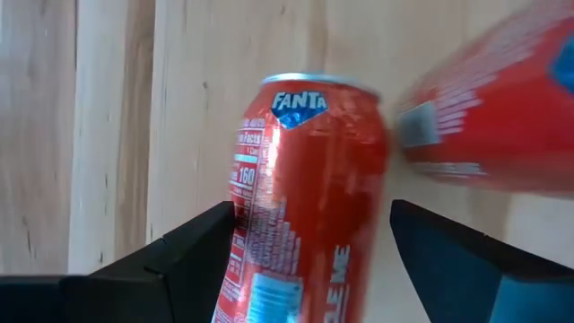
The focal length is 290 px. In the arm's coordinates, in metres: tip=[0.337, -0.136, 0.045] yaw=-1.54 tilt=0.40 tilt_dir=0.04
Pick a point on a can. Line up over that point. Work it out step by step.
Can: pixel (309, 157)
Going straight down, the gripper lands at: (315, 214)
Error right in the image ≈ -0.002 m
Error up in the image ≈ 0.021 m
Image right, in the arm's axes = (cos(yaw), sin(yaw)) = (cos(-1.54), sin(-1.54)) = (0.031, -1.000)
Image up, in the arm's axes = (-sin(yaw), cos(yaw)) = (1.000, 0.031)
Move = error right × image right + error up × image up = -0.002 × (0.031, -1.000) + 0.021 × (1.000, 0.031) = (0.021, 0.003) m
New position = tip + move = (0.337, -0.136) + (0.021, 0.003) = (0.358, -0.133) m
Length of the move = √(0.021² + 0.003²) = 0.021 m
Lined up before the move (within 0.02 m)? 0.021 ≥ 0.02, so no
